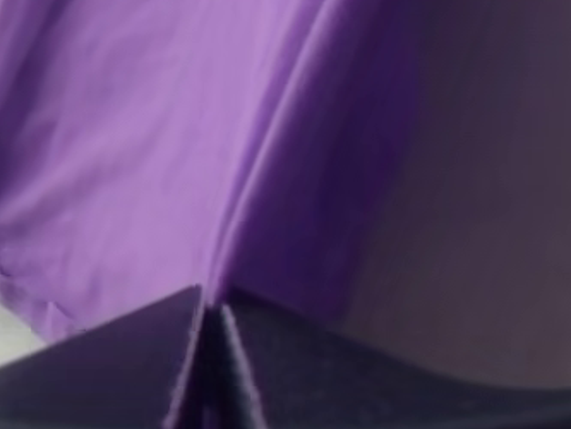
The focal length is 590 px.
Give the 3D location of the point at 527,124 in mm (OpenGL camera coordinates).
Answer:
(74, 25, -167)

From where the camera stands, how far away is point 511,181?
0.17 meters

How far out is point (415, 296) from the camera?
0.580 feet

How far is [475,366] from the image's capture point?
0.17 meters

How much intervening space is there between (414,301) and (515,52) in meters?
0.08

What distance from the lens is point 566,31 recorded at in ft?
0.54

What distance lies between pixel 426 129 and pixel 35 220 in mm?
166

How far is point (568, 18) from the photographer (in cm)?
16.3

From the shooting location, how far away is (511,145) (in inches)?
6.63

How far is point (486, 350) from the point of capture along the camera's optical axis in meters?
0.17

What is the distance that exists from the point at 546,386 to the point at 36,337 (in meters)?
0.20

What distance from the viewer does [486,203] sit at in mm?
171

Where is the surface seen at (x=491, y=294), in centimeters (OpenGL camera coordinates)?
(6.1, -2.4, -16.8)

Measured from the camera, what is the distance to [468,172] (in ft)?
0.57

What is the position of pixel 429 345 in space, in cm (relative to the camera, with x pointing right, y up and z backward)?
(4.4, -4.0, -17.4)

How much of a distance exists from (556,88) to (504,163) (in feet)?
0.09
